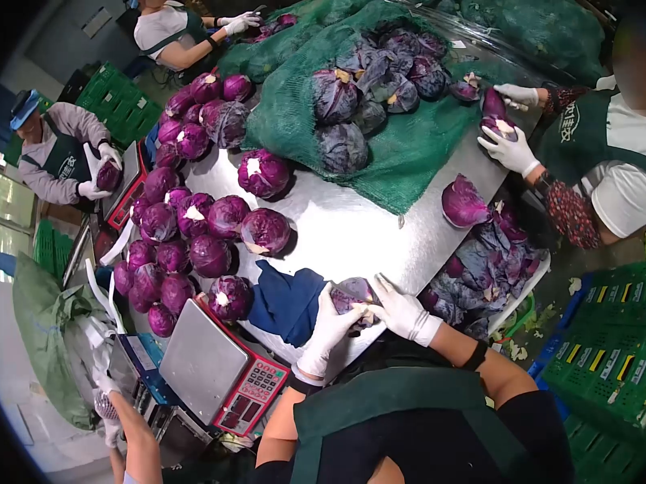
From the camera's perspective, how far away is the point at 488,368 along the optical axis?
11.49 inches

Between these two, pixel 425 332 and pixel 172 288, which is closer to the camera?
pixel 425 332

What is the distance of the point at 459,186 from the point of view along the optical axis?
541 mm

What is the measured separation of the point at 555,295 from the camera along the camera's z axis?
3.335 ft

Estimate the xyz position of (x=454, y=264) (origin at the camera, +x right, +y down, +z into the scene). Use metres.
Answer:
(0.417, 0.073, 0.712)

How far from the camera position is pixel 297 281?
0.581m

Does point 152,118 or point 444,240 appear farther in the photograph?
point 152,118

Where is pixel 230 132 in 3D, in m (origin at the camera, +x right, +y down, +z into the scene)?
(-0.263, -0.305, 0.613)

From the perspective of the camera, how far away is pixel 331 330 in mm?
429

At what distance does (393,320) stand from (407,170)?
0.340 m

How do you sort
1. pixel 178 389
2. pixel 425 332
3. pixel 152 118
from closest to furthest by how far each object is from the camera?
pixel 425 332 < pixel 178 389 < pixel 152 118

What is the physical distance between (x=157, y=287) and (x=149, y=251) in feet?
0.456

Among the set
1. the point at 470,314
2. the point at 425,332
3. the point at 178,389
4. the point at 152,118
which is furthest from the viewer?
the point at 152,118

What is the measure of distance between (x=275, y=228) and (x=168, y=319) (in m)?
0.455

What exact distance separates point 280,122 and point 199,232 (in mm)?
348

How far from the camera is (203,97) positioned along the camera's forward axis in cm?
66.7

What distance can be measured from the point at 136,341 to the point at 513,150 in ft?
4.029

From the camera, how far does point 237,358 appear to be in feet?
1.579

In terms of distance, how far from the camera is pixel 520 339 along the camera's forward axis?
40.43 inches

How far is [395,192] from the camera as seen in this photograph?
1.807 ft

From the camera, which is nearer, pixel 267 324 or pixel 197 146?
pixel 267 324

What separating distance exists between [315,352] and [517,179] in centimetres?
90.7

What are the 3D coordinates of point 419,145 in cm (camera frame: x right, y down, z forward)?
(23.8, -24.0, 55.2)
